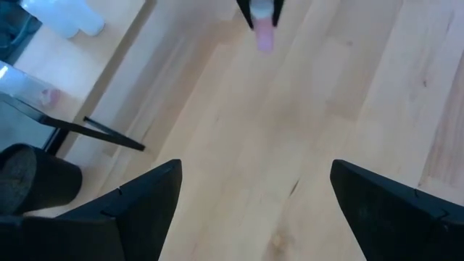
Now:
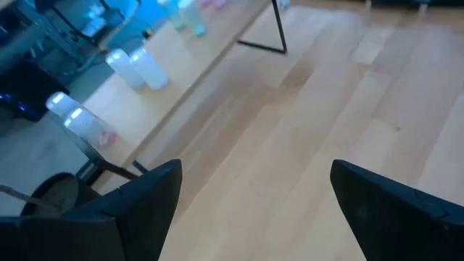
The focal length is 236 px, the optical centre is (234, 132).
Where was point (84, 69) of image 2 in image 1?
[19, 41]
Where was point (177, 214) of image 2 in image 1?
[148, 165]
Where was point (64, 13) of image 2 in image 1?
out of view
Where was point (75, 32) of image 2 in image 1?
out of view
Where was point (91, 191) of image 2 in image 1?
[53, 158]
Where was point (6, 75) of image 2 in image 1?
out of view
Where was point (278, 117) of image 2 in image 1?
[234, 52]
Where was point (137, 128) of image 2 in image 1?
[81, 81]
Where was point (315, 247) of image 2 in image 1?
[281, 167]
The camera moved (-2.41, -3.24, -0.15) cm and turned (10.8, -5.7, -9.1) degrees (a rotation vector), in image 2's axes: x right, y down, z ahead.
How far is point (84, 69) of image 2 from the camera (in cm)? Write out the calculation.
Same point in image 1: (19, 41)
Lens distortion: small
With the camera's turn undone = (19, 41) rotated by (-10.8, 5.7, 9.1) degrees = (81, 67)
Shift in x = 81 - 84 = -3 px, too small to triangulate
Depth by eye ~ 265.8 cm
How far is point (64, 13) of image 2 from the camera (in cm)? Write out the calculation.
Same point in image 1: out of view, so can't triangulate
Depth by eye ~ 298.1 cm
